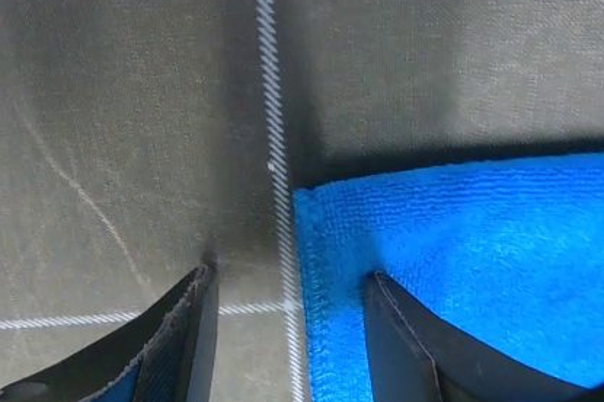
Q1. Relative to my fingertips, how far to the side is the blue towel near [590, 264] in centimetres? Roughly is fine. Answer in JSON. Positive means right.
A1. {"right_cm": 8}

